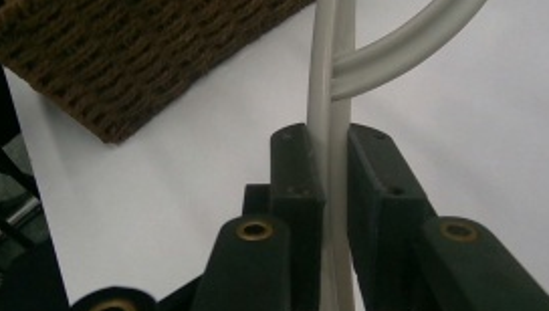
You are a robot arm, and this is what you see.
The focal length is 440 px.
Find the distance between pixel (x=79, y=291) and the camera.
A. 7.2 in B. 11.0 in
B.
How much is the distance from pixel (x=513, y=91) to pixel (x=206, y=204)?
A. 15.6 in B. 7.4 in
B.
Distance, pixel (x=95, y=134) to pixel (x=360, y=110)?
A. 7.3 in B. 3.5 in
A.
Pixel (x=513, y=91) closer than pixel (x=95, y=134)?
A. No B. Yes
B.
